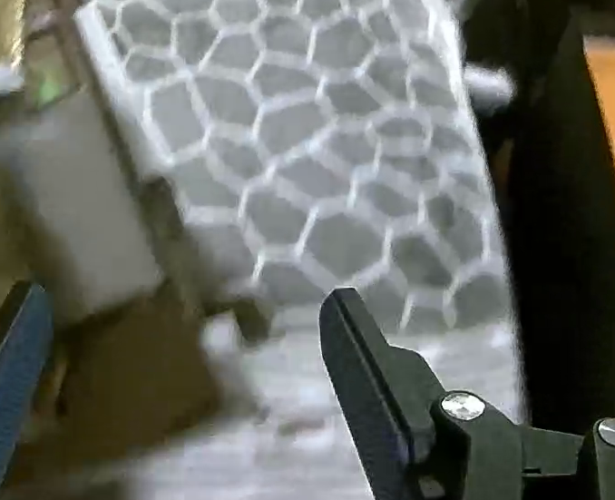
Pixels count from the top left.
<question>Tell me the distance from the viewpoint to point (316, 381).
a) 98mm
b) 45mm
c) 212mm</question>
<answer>c)</answer>
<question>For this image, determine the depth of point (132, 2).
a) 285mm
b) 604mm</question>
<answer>a)</answer>
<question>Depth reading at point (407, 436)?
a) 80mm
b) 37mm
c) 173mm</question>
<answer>a)</answer>
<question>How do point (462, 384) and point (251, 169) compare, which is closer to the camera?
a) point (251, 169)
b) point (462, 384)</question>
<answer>b)</answer>
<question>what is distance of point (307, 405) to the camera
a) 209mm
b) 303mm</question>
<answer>a)</answer>
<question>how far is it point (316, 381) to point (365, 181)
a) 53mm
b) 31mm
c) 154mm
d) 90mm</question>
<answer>d)</answer>
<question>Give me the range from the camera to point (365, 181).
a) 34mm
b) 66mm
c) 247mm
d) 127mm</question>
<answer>c)</answer>
